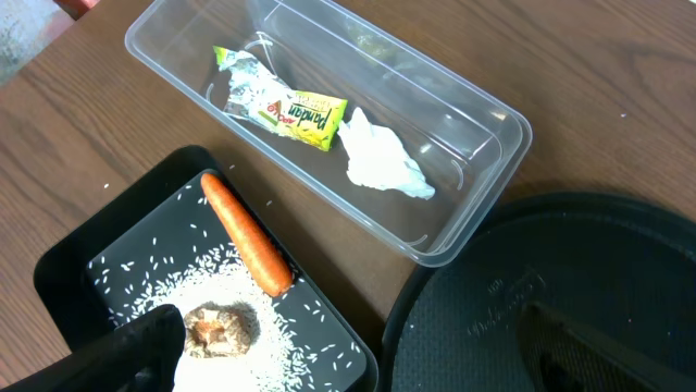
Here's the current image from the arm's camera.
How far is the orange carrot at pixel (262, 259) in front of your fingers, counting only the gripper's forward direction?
Approx. 180 mm
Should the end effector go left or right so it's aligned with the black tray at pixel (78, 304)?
Left
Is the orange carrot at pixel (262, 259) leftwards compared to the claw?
Yes
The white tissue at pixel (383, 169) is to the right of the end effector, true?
Yes
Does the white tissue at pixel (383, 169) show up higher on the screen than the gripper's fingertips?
Yes
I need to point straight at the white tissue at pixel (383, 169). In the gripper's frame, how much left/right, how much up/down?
29 mm to the right / 44 mm down
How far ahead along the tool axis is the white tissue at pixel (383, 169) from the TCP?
Approx. 220 mm
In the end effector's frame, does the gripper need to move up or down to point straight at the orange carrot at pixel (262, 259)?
Down
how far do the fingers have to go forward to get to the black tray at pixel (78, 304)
Approx. 175 mm
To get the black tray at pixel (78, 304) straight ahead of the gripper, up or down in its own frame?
Down
